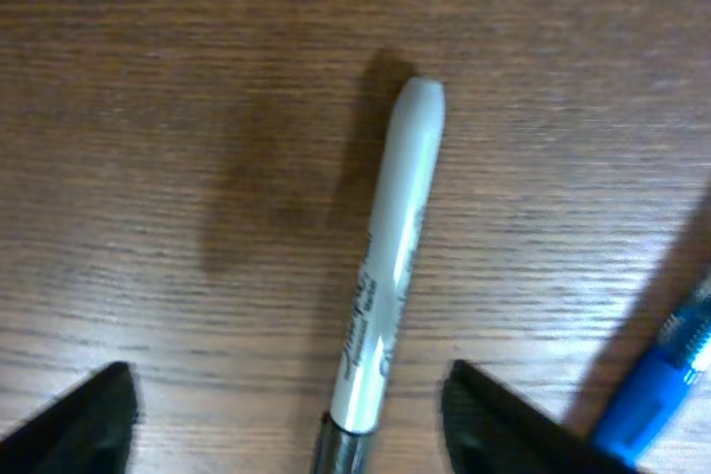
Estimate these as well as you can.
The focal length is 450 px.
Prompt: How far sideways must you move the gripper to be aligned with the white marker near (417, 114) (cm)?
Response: right: 2.5

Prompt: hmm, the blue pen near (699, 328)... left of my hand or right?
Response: right

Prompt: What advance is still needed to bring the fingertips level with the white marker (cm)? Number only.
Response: 2.0

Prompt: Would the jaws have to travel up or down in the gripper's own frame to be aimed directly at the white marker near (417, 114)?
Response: up

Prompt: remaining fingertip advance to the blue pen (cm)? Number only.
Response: 1.5

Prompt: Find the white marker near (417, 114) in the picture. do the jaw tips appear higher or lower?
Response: lower

